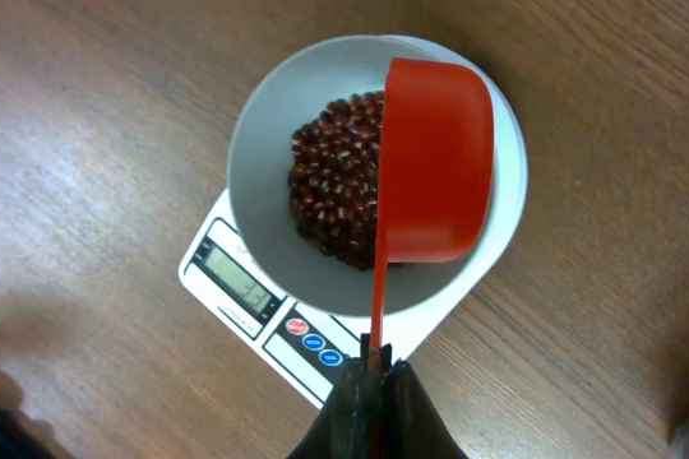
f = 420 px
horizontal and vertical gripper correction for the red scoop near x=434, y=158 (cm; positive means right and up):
+1.1, +4.6
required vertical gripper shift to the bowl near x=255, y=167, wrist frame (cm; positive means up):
+1.6
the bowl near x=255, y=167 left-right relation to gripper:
left
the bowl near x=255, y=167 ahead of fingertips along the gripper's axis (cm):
12.0
